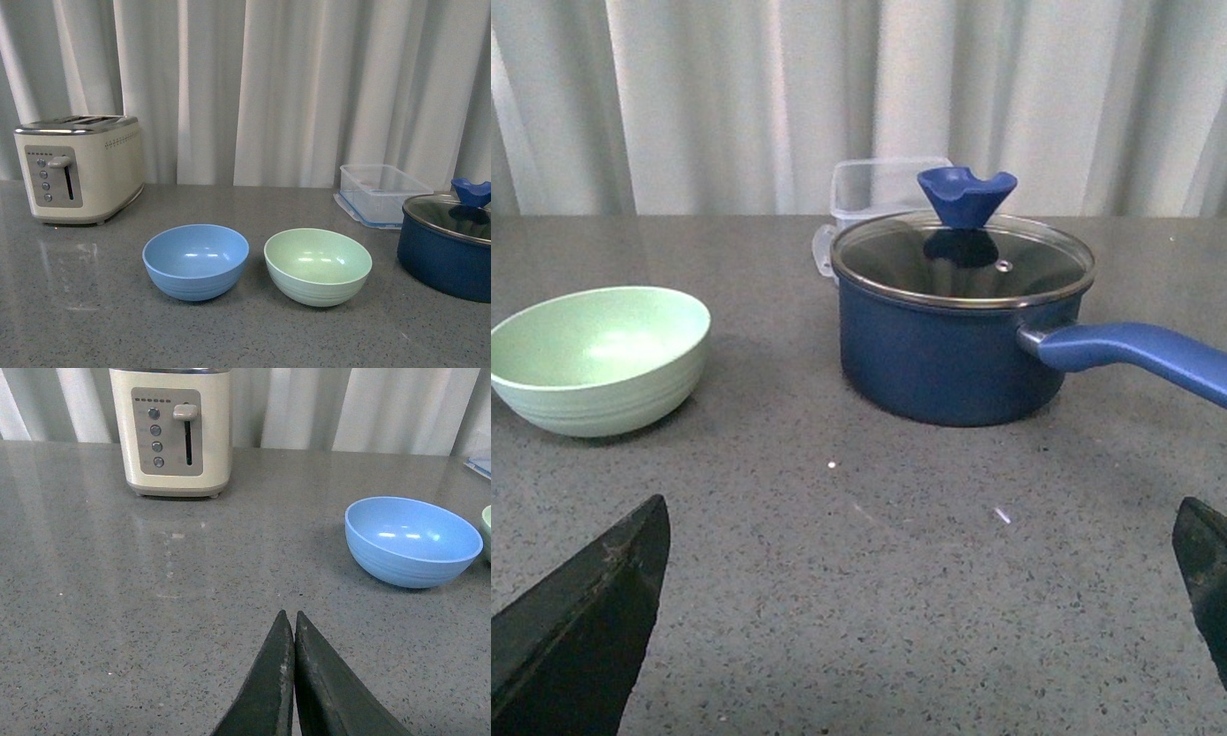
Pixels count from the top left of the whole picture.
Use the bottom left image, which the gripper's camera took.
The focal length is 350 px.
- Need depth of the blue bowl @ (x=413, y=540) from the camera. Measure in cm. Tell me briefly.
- It's roughly 39.6cm from the lens.
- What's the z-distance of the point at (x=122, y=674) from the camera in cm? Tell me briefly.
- Estimated at 25.8cm.
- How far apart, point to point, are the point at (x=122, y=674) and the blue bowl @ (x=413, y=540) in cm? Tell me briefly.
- About 33.0cm apart.
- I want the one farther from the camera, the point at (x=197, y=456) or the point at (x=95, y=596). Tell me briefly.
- the point at (x=197, y=456)
